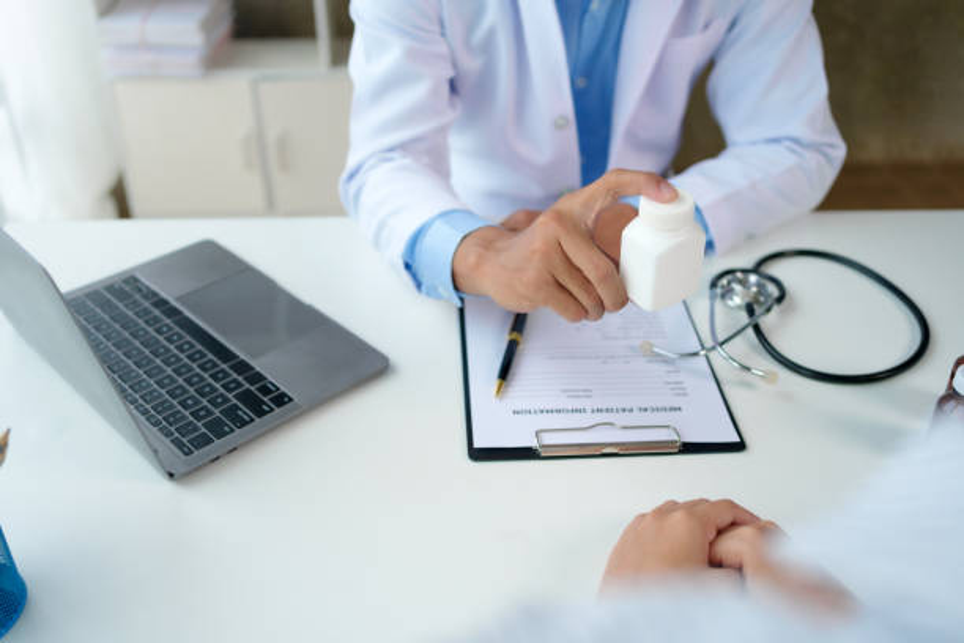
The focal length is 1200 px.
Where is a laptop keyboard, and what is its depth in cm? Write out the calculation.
Pixel: (172, 366)
Edge pixels: (79, 295), (248, 424)
Span in the image = √((248 − 79)² + (424 − 295)²) = 213 px
Physical span ≈ 17.6 cm
Distance = focal length × physical span ÷ span in the image = 1200 × 17.6 ÷ 213 = 99.2 cm
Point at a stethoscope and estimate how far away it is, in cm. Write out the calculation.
Pixel: (769, 297)
Edge pixels: (643, 344), (930, 331)
Span in the image = √((930 − 643)² + (344 − 331)²) = 287 px
Physical span ≈ 26.7 cm
Distance = focal length × physical span ÷ span in the image = 1200 × 26.7 ÷ 287 = 111.6 cm
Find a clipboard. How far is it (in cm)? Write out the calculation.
Pixel: (582, 432)
Edge pixels: (465, 419), (745, 445)
Span in the image = √((745 − 465)² + (445 − 419)²) = 281 px
Physical span ≈ 22.1 cm
Distance = focal length × physical span ÷ span in the image = 1200 × 22.1 ÷ 281 = 94.4 cm
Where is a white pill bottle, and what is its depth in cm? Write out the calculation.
Pixel: (662, 252)
Edge pixels: (649, 309), (678, 189)
Span in the image = √((678 − 649)² + (309 − 189)²) = 123 px
Physical span ≈ 9.0 cm
Distance = focal length × physical span ÷ span in the image = 1200 × 9.0 ÷ 123 = 87.8 cm
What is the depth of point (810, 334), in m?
1.072
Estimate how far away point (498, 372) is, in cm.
101.1
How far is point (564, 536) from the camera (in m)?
0.874
